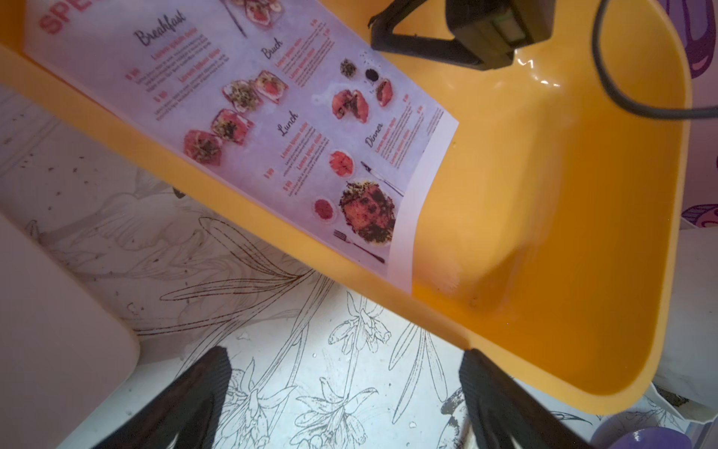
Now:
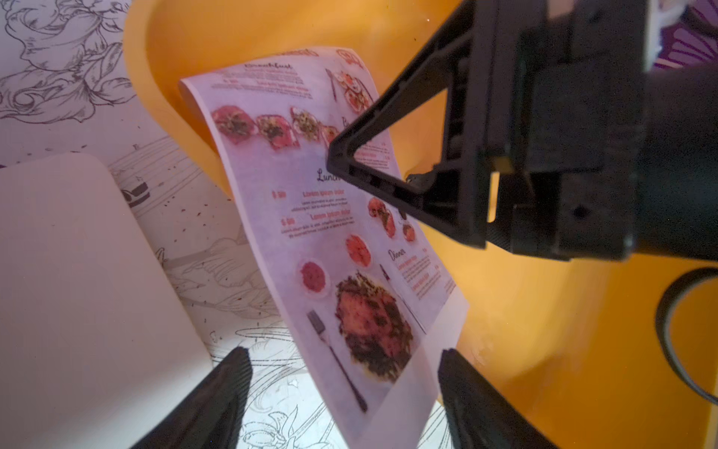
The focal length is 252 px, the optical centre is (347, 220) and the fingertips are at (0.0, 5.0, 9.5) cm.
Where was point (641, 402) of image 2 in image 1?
[602, 266]
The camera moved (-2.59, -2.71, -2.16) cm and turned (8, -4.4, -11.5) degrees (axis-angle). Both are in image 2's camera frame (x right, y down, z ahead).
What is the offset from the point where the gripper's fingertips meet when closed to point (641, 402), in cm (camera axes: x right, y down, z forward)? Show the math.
Same point in image 1: (602, 266)
Lens distortion: small, but non-square pixels can throw off triangulation
Depth ≈ 15.8 cm
Right of the camera ≈ 18.5 cm
Down from the camera ≈ 10.7 cm
From the fingertips = (right, down, depth) - fingertips = (18.5, 10.7, 15.8) - (0.0, 5.0, 9.5) = (18.5, 5.7, 6.3) cm
Would the fingertips close on that exact spot? no
